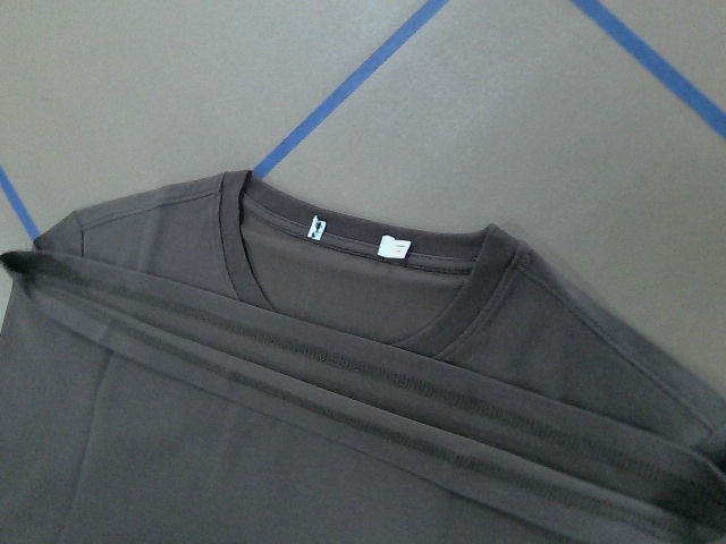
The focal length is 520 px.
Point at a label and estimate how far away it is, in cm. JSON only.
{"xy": [391, 248], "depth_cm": 32.6}
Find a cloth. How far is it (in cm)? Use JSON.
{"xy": [225, 376], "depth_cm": 36.2}
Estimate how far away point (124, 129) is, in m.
0.42
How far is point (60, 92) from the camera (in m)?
0.45
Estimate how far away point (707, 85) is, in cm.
27.2
